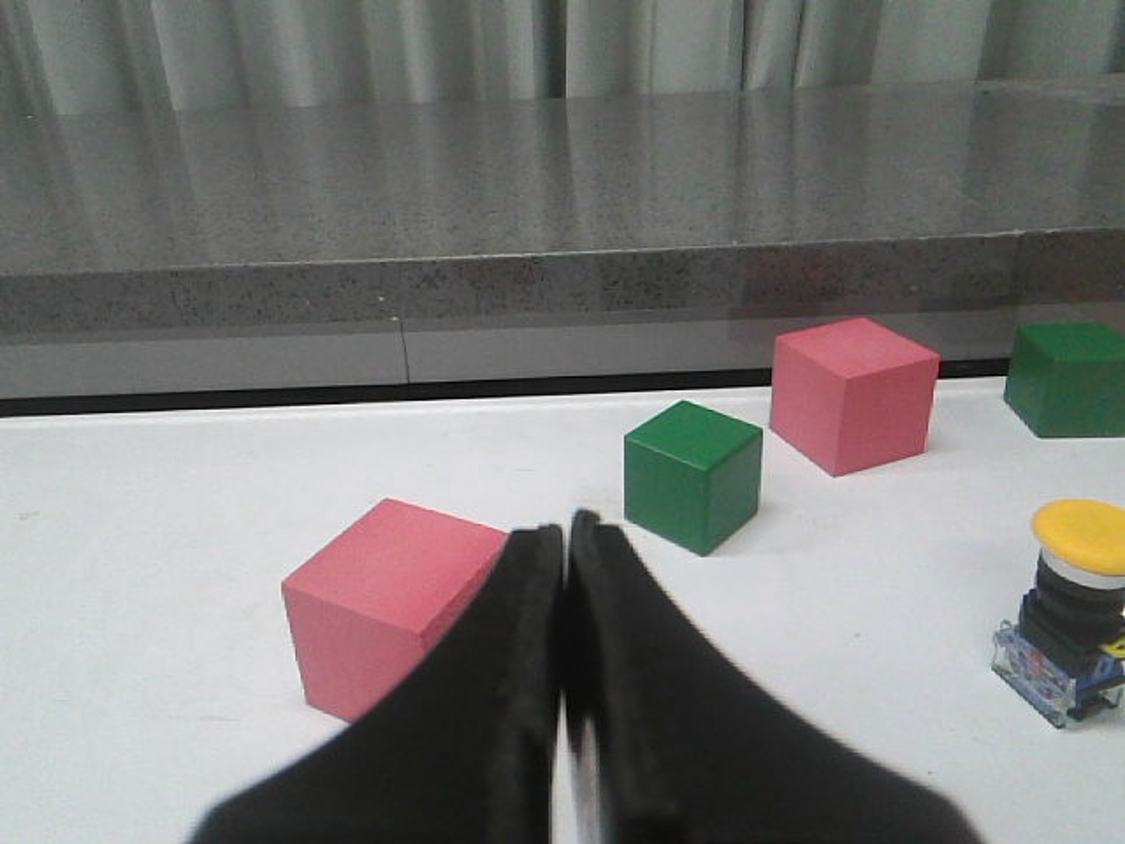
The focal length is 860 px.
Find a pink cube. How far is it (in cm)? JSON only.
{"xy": [853, 382], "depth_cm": 43.9}
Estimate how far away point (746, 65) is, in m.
1.071
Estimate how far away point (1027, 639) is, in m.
0.320
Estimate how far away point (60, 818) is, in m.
0.296
